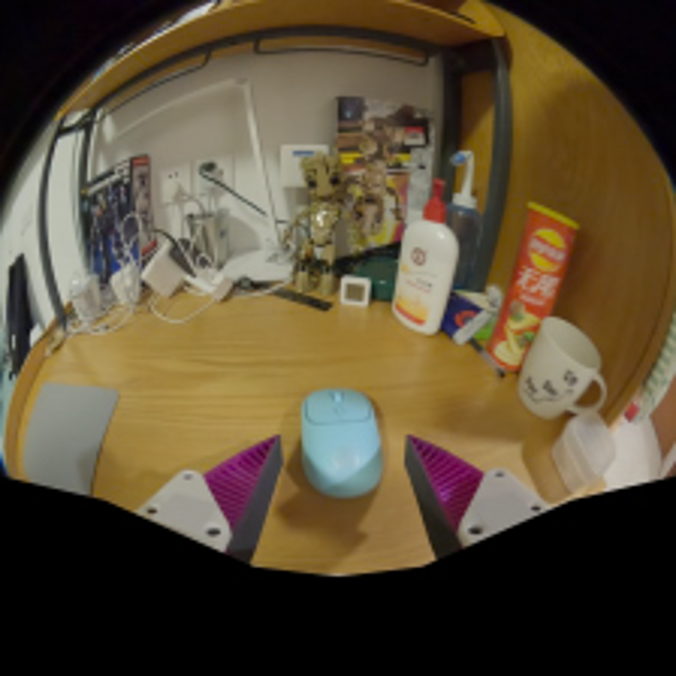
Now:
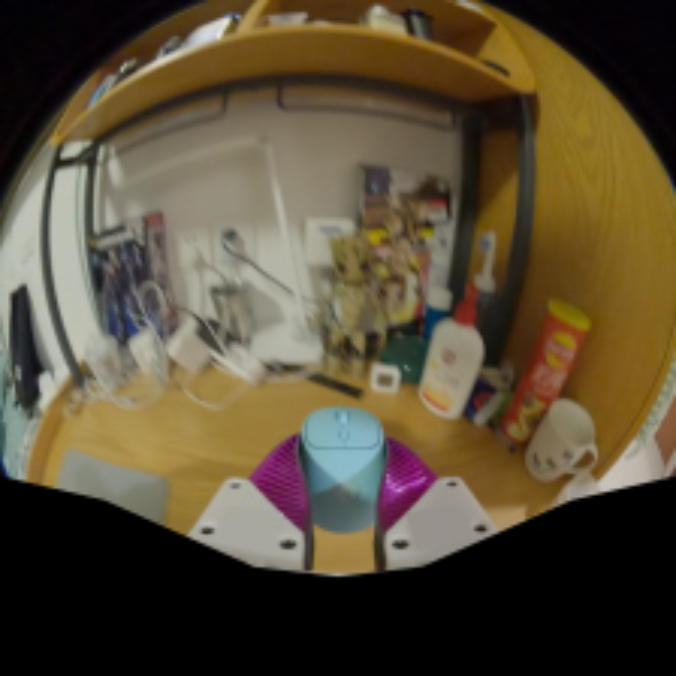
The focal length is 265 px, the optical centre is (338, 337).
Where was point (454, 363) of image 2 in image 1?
[425, 263]
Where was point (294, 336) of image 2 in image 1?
[267, 258]
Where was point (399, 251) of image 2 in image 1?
[374, 172]
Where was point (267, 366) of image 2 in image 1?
[235, 283]
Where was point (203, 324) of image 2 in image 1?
[174, 242]
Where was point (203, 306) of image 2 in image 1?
[181, 234]
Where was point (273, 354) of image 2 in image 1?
[243, 273]
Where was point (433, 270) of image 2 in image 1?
[411, 192]
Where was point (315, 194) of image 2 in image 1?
[291, 125]
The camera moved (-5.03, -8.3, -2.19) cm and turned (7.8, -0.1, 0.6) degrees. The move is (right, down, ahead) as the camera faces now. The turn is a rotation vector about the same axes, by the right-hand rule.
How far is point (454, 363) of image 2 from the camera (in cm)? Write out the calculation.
In image 1: (425, 263)
Lens distortion: too large to triangulate
Estimated depth ≈ 32.7 cm
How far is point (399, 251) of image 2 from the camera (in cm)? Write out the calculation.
In image 1: (374, 172)
Lens distortion: too large to triangulate
Estimated depth ≈ 47.3 cm
